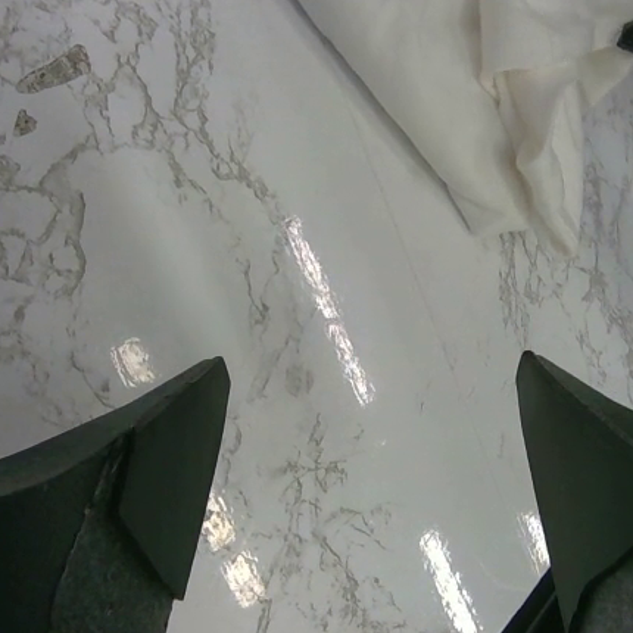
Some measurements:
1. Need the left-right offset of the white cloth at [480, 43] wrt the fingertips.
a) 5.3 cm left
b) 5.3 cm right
b)
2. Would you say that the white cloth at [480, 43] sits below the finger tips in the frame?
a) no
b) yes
a)
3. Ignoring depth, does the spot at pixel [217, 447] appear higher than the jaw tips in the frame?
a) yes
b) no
b)
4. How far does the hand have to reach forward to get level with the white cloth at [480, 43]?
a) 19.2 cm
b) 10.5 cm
a)
